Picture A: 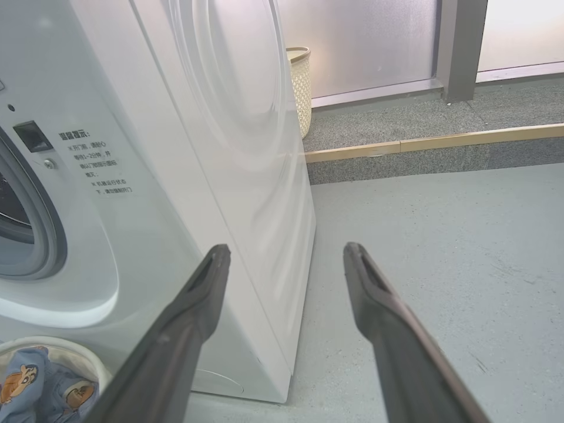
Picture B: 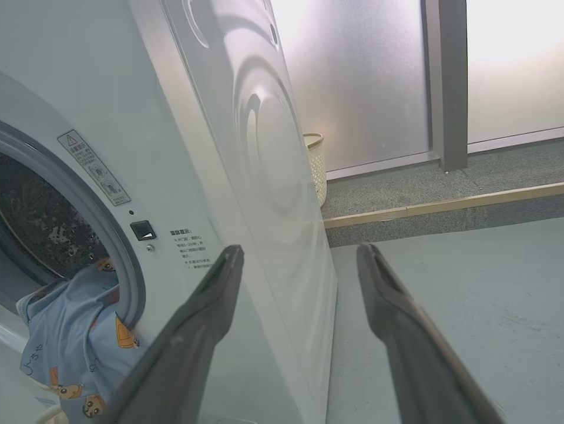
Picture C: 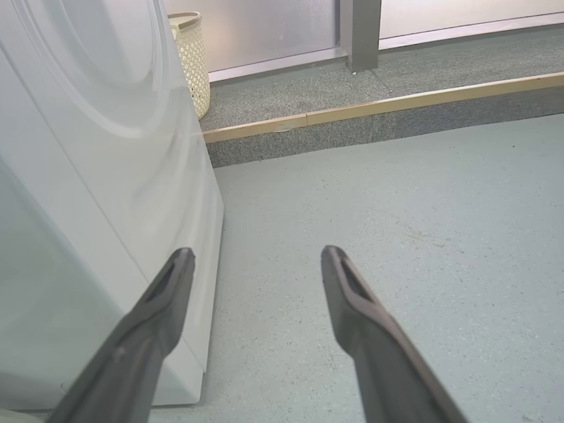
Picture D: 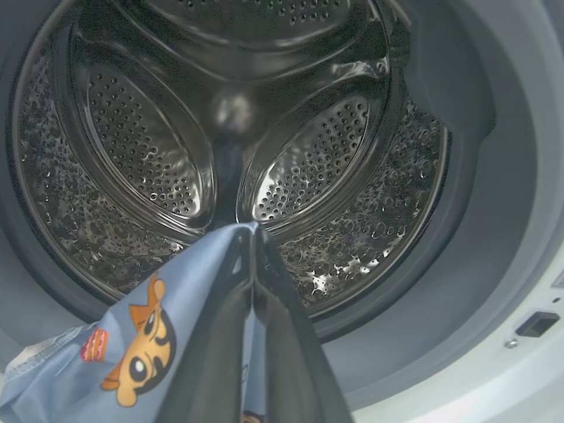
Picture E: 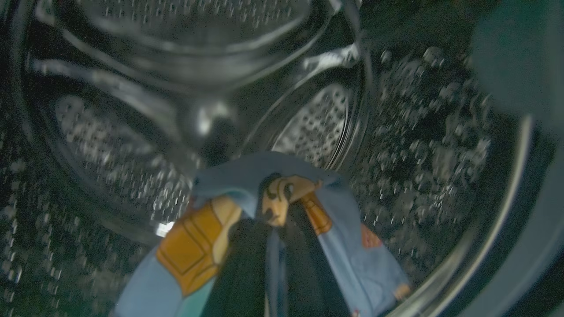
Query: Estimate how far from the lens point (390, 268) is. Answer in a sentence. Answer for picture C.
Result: The distance from the camera to point (390, 268) comes out to 657 mm.
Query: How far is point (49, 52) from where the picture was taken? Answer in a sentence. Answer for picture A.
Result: The scene depth at point (49, 52) is 164 mm.
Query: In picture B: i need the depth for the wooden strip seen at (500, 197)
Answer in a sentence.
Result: The distance from the camera to the wooden strip seen at (500, 197) is 894 mm.
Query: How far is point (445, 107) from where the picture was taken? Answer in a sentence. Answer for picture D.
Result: Along the camera's viewing axis, point (445, 107) is 161 mm out.
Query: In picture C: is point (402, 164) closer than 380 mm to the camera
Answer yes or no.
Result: No.
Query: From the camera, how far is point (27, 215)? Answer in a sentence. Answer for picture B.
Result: From the lens, point (27, 215) is about 541 mm away.
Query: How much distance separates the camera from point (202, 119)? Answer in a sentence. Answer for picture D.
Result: Relative to the camera, point (202, 119) sits at a depth of 438 mm.
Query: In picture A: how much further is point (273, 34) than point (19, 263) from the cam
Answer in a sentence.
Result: The depth of point (273, 34) minus the depth of point (19, 263) comes out to 87 mm.
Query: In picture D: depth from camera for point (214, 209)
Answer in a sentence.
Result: Looking through the camera, point (214, 209) is about 523 mm away.
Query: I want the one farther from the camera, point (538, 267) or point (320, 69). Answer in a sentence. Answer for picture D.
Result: As for point (538, 267) and point (320, 69), the farther away is point (320, 69).
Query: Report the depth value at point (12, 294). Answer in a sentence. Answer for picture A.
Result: The distance between the lens and point (12, 294) is 432 mm.
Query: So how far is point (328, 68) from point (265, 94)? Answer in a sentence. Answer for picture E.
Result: The distance from point (328, 68) to point (265, 94) is 102 mm.
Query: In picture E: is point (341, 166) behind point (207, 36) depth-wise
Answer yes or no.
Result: Yes.
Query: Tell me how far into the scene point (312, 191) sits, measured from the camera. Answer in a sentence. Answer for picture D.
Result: Seen from the camera, point (312, 191) lies at a depth of 537 mm.
